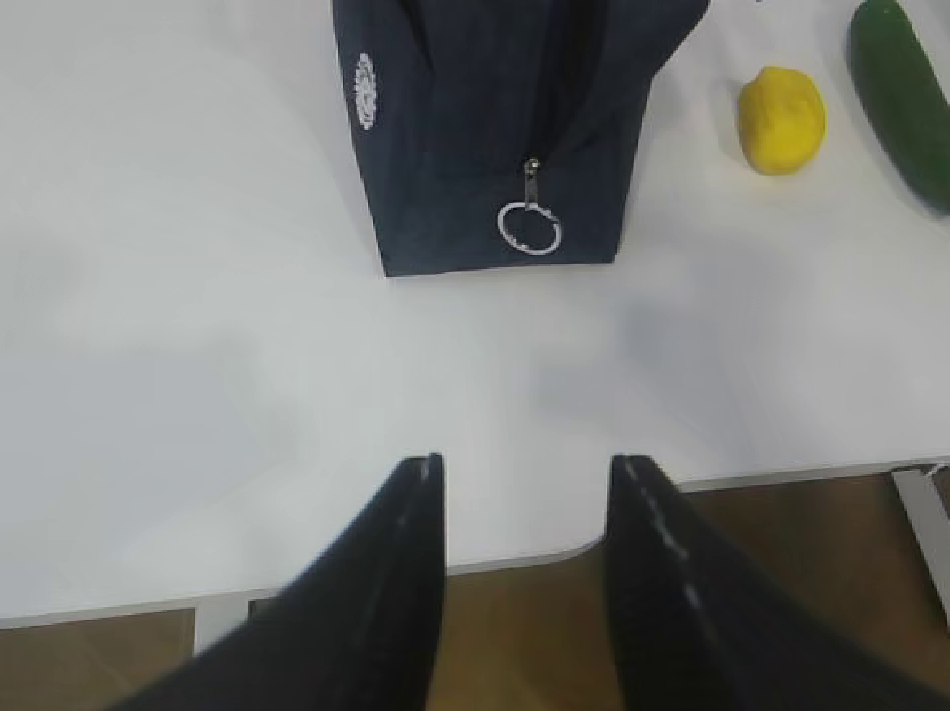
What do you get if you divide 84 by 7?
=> Dividing 84 by 7 gives 12.
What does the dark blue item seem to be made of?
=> It seems to be made of fabric.
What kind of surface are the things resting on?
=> A white tabletop.
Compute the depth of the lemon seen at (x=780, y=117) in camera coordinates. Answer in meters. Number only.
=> 0.45
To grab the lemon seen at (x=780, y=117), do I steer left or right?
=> right
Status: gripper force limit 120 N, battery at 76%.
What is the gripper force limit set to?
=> 120 N.
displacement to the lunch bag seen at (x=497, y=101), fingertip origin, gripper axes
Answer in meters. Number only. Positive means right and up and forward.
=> -0.01, 0.04, 0.22
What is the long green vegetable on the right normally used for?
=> It is normally eaten, often sliced into salads or sandwiches.
